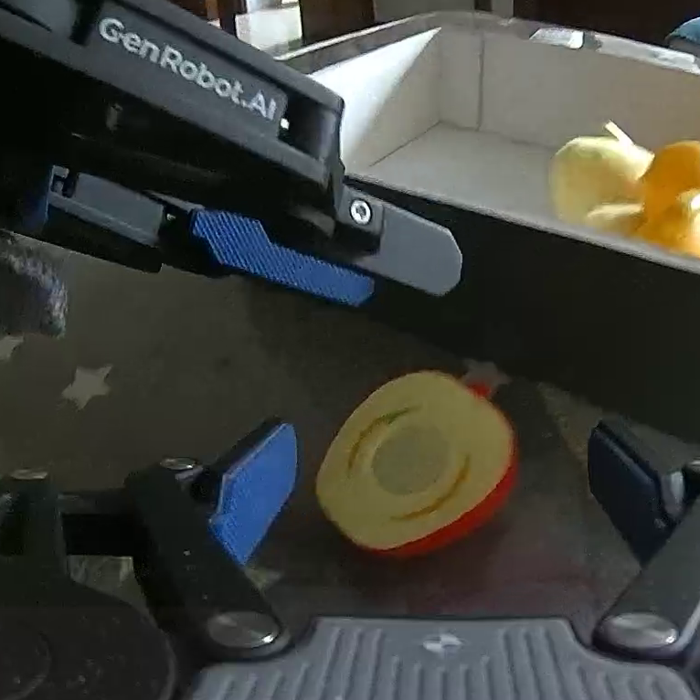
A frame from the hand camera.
The width of the toy half apple seen at [423, 461] is 5.5cm.
Of the pair the toy half apple seen at [423, 461] and the cardboard box seen at [459, 119], the one farther out is the cardboard box.
The straight-line distance between the toy half apple seen at [423, 461] and the cardboard box seen at [459, 119] is 29.0cm.
